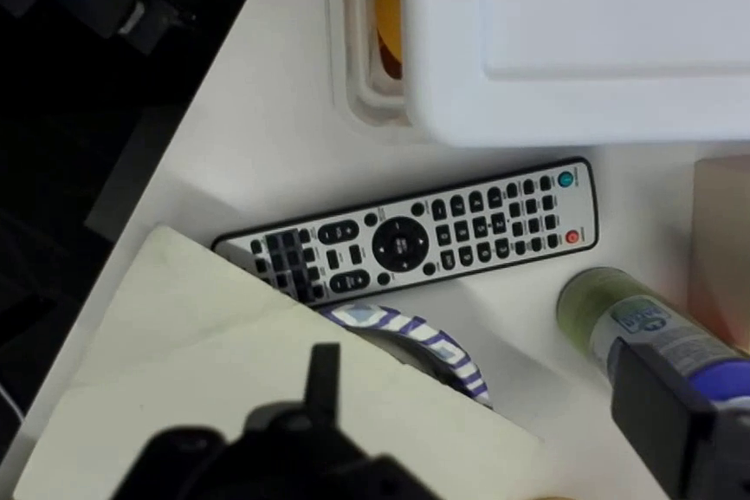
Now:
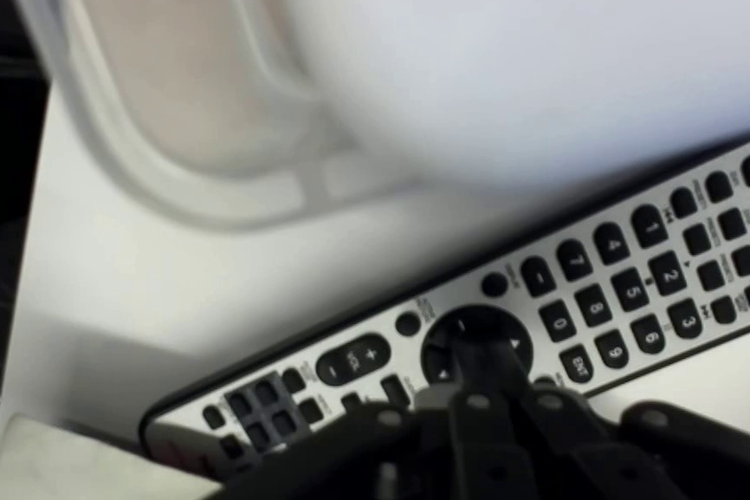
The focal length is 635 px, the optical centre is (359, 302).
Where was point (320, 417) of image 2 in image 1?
[313, 259]
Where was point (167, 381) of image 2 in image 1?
[229, 224]
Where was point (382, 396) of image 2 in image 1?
[348, 255]
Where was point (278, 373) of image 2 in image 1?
[297, 230]
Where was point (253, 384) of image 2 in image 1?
[282, 233]
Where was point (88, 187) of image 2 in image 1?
[219, 108]
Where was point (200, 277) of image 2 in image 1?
[266, 172]
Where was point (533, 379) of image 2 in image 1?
[424, 262]
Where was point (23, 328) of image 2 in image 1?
[157, 177]
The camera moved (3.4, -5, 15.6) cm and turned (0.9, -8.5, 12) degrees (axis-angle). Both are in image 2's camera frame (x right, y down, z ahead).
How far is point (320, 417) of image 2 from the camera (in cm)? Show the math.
In image 1: (313, 259)
Lens distortion: small
Corrected for the turn = (313, 259) rotated by (-0.9, 8.5, -12) degrees = (400, 270)
Disparity in y = 270 − 417 = -147 px
Pixels from centre = 270 − 302 = -32 px
Depth = (focal length × move down − pixels from centre × move ahead) / disparity = (635 × (-5) − (-32) × 15.6) / (-147) = (-3175 − (-499.2)) / (-147) = -2675.8 / (-147) = 18.2 cm
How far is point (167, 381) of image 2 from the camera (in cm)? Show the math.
In image 1: (229, 224)
Lens distortion: small
Corrected for the turn = (229, 224) rotated by (-0.9, 8.5, -12) degrees = (312, 254)
Disparity in x = 312 − 167 = 145 px
Pixels from centre = 312 − 359 = -47 px
Depth = (focal length × move right − pixels from centre × move ahead) / disparity = (635 × 3.4 − (-47) × 15.6) / 145 = (2159 − (-733.2)) / 145 = 2892.2 / 145 = 19.9 cm
